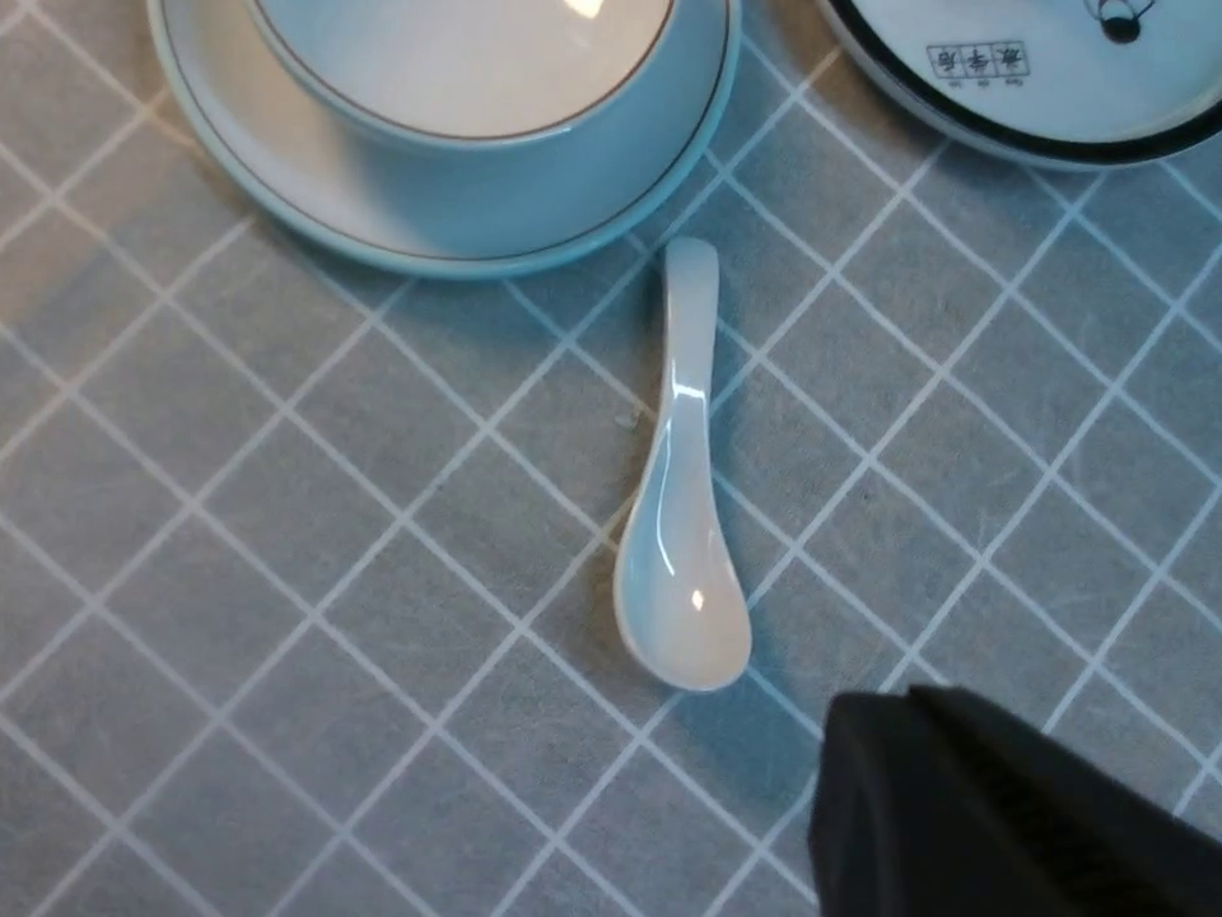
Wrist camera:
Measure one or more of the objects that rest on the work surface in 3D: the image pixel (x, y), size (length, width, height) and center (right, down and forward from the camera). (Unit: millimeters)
- white ceramic spoon: [681, 610], [137, 35, 24], [20, -1, 351] mm

